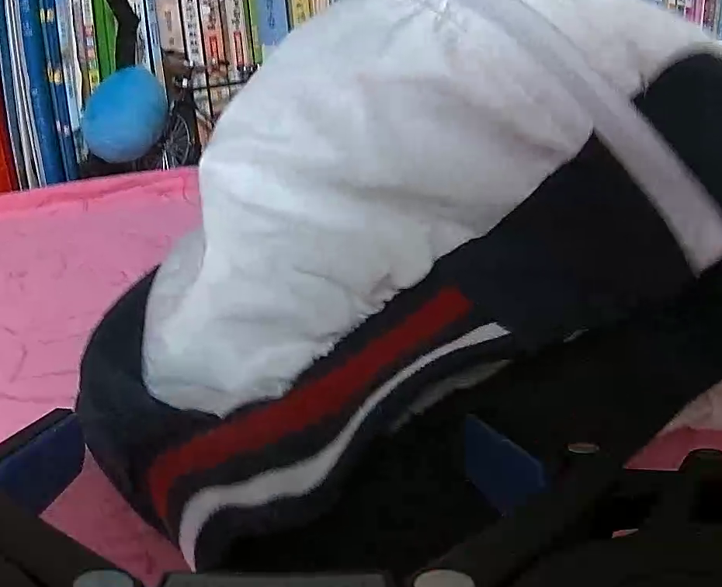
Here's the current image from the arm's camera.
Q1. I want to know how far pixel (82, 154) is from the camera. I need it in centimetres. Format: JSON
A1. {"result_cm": 43.3}

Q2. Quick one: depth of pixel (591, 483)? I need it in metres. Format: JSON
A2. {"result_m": 0.086}

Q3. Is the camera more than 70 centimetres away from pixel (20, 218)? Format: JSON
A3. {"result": false}

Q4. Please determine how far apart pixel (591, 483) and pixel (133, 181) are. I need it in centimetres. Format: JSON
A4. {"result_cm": 41.7}

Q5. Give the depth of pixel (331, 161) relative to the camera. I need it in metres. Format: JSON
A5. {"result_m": 0.174}

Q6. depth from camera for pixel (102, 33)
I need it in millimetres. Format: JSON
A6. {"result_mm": 402}

